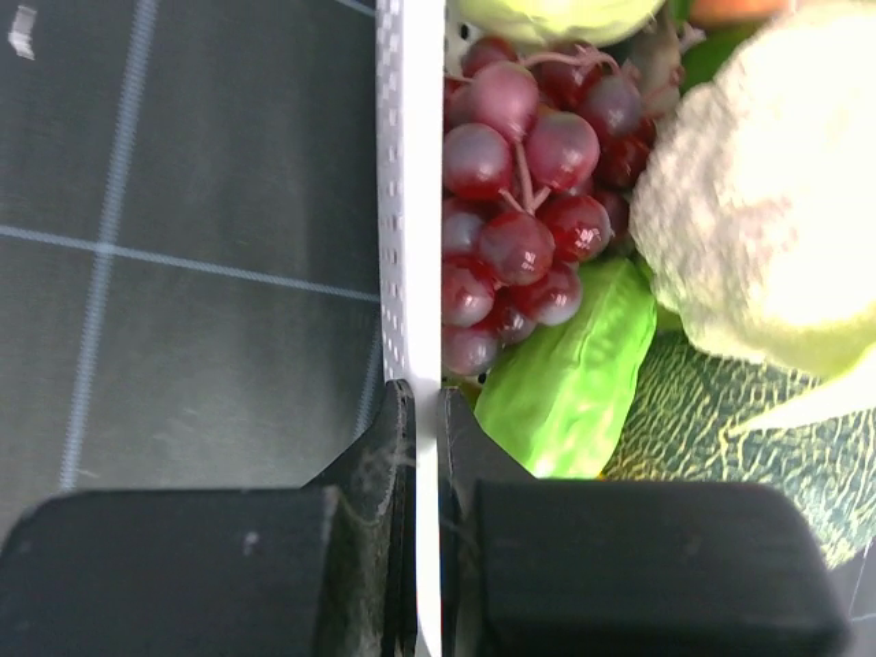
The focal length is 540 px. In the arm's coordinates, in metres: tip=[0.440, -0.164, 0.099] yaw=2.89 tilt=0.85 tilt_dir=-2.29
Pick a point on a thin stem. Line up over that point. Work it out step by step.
Thin stem: at (518, 147)
Where the gripper would land: (335, 350)
Offset right in the image ≈ 0.040 m
Offset up in the image ≈ 0.073 m
Image right, in the arm's axes = (cos(yaw), sin(yaw)) = (cos(2.89), sin(2.89)) = (-0.969, 0.249)
Image up, in the arm's axes = (-sin(yaw), cos(yaw)) = (-0.249, -0.969)
Move = offset right × image right + offset up × image up = 0.040 × (-0.969, 0.249) + 0.073 × (-0.249, -0.969) = (-0.057, -0.061) m
Target = tip + move = (0.440, -0.164) + (-0.057, -0.061) = (0.383, -0.225) m
Length of the move = √((-0.057)² + (-0.061)²) = 0.083 m
Lined up before the move (within 0.02 m)? 0.083 ≥ 0.02, so no
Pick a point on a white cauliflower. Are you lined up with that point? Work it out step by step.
White cauliflower: at (753, 218)
Where the gripper would land: (335, 350)
Offset right in the image ≈ 0.079 m
Offset up in the image ≈ 0.049 m
Image right, in the arm's axes = (cos(yaw), sin(yaw)) = (cos(2.89), sin(2.89)) = (-0.969, 0.249)
Image up, in the arm's axes = (-sin(yaw), cos(yaw)) = (-0.249, -0.969)
Move = offset right × image right + offset up × image up = 0.079 × (-0.969, 0.249) + 0.049 × (-0.249, -0.969) = (-0.089, -0.028) m
Target = tip + move = (0.440, -0.164) + (-0.089, -0.028) = (0.351, -0.192) m
Length of the move = √((-0.089)² + (-0.028)²) = 0.093 m
Lined up (within 0.02 m)? 0.093 ≥ 0.02, so no
